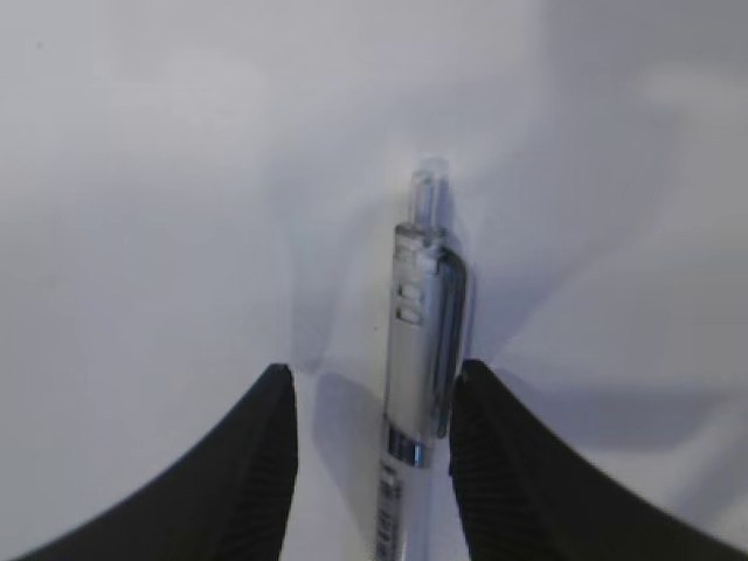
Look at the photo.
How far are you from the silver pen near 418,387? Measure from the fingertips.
1.0 cm

